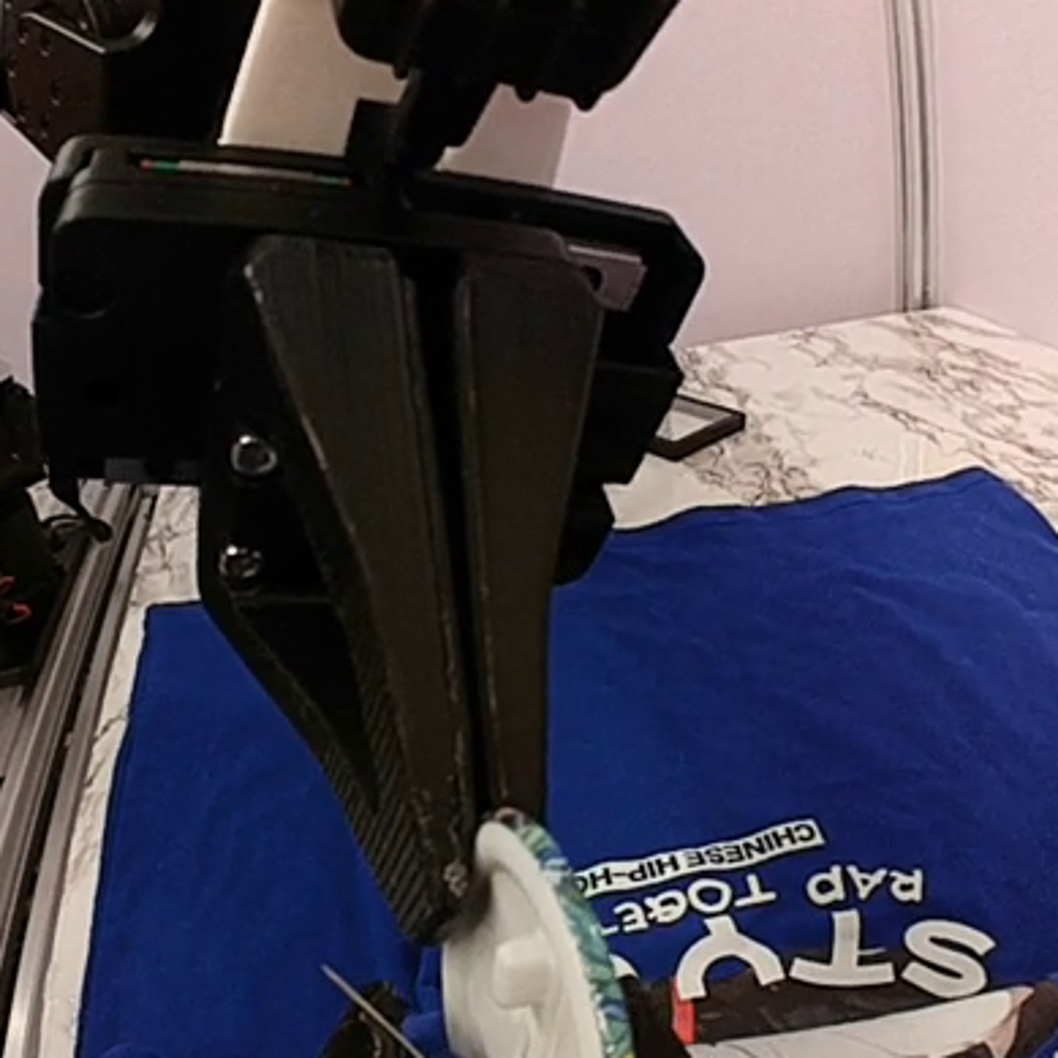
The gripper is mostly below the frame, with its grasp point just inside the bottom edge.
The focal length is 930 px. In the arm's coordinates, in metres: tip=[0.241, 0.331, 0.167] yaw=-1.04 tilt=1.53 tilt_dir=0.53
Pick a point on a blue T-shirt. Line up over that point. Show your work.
Blue T-shirt: pixel (983, 912)
Going straight down, the gripper lands at: (499, 1019)
Gap right in the picture ≈ 0.131 m
Gap up in the picture ≈ 0.102 m
Picture right, in the arm's axes = (cos(yaw), sin(yaw)) = (cos(-1.04), sin(-1.04)) = (0.506, -0.862)
Picture up, in the arm's axes = (-sin(yaw), cos(yaw)) = (0.862, 0.506)
Move = gap right × picture right + gap up × picture up = 0.131 × (0.506, -0.862) + 0.102 × (0.862, 0.506) = (0.154, -0.061) m
Goal = tip + move = (0.241, 0.331) + (0.154, -0.061) = (0.395, 0.270) m
Length of the move = √(0.154² + (-0.061)²) = 0.166 m
Lined up already (within 0.02 m)? 0.166 ≥ 0.02, so no
